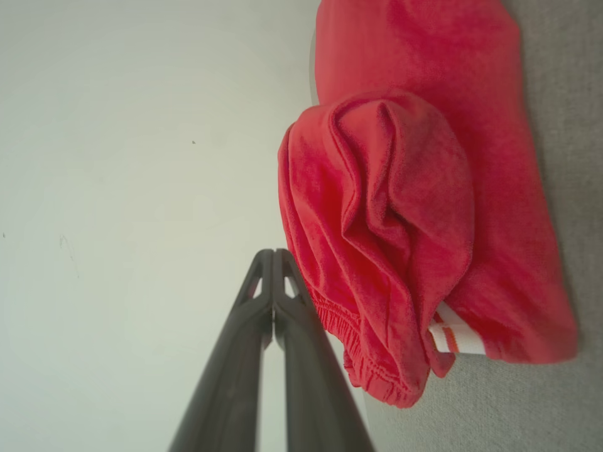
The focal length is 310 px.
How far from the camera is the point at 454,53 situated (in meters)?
0.15

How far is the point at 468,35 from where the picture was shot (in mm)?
145

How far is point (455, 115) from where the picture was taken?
14.9 cm

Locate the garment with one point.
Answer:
(410, 208)

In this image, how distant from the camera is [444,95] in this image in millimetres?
152
